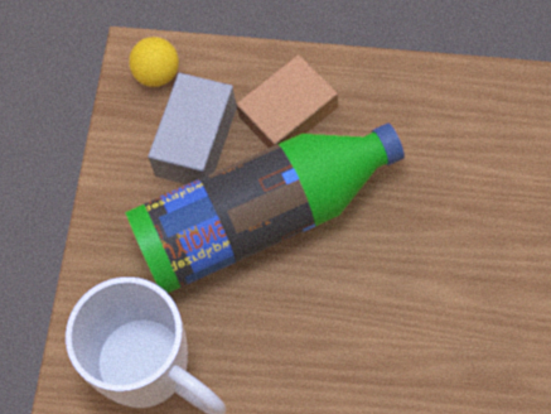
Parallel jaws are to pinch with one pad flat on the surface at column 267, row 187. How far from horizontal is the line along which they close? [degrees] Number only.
81
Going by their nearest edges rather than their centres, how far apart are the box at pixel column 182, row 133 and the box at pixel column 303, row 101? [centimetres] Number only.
0.4
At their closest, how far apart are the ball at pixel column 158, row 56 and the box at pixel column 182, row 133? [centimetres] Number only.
1.1
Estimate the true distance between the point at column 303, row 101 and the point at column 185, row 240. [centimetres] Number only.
15.6
